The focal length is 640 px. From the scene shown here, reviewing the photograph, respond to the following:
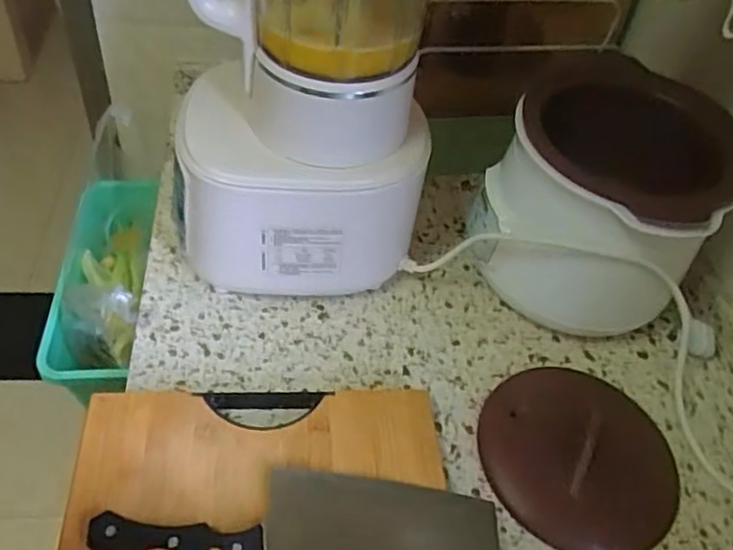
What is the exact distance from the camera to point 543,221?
58.1 cm

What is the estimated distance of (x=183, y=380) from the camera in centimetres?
57.8

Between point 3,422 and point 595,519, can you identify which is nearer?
point 595,519

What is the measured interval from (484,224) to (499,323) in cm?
10.7

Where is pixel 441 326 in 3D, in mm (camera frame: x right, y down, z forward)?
(75, 52, 657)

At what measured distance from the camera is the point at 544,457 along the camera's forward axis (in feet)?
1.823

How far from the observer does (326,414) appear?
54.7 cm

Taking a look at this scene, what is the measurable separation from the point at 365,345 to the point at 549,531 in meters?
0.224

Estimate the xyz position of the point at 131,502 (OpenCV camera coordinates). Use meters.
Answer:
(-0.179, 0.172, 0.480)

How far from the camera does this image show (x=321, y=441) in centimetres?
53.3

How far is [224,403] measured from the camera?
0.558m

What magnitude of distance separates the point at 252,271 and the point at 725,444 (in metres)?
0.464

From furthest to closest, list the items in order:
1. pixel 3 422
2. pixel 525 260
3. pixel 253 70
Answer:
pixel 3 422
pixel 525 260
pixel 253 70

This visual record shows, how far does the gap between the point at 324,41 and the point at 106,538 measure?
1.282 ft

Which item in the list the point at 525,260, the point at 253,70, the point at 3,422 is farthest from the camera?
the point at 3,422

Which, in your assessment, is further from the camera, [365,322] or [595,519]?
[365,322]

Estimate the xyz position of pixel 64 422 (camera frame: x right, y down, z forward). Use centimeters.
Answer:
(-66.4, 32.5, 137.7)

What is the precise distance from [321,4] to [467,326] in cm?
35.1

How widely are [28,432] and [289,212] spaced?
1.120m

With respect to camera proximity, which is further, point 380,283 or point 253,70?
point 380,283

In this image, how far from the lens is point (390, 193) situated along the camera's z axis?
550mm

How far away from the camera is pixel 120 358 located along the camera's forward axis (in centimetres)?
64.0

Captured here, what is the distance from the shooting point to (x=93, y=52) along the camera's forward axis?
829 millimetres
